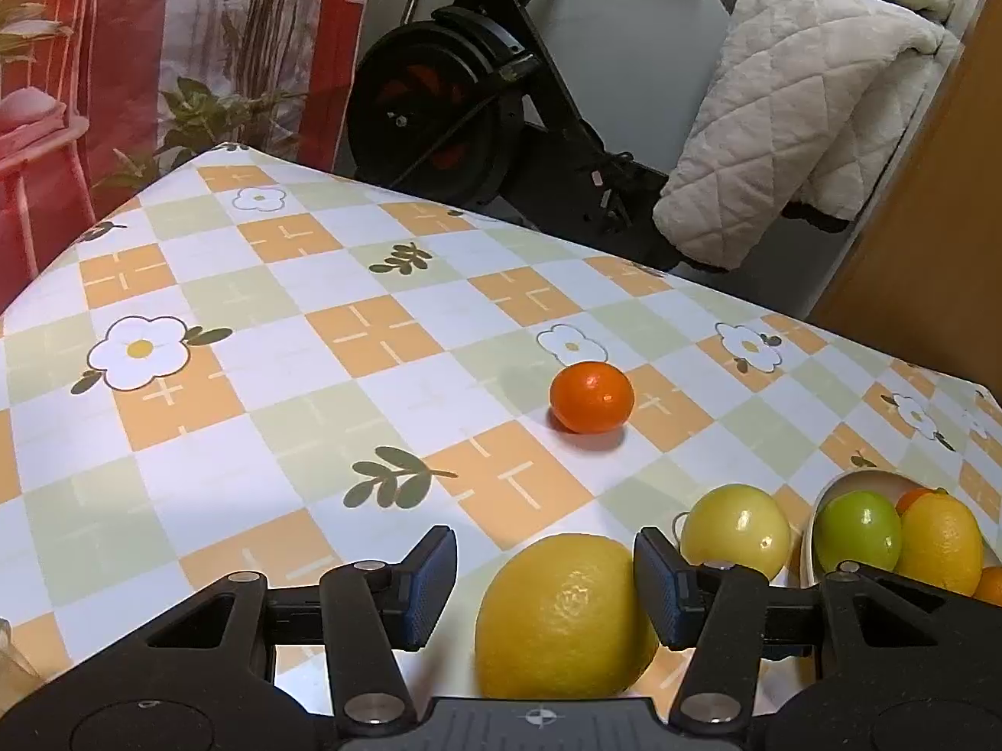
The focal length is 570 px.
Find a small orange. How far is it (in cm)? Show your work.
Position in the image: (591, 393)
Edges: (549, 397), (633, 397)
Apparent size = 633 − 549 = 84 px
True size ≈ 4.0 cm
Distance from the camera = focal length × true size / apparent size = 570 × 4.0 / 84 = 27.1 cm
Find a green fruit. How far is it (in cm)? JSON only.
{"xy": [859, 524], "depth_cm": 22.9}
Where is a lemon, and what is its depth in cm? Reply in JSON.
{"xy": [944, 545], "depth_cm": 21.9}
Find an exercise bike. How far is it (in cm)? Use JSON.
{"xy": [439, 124], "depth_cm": 107.0}
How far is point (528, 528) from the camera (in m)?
0.229
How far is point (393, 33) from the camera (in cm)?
101.4
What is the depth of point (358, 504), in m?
0.211
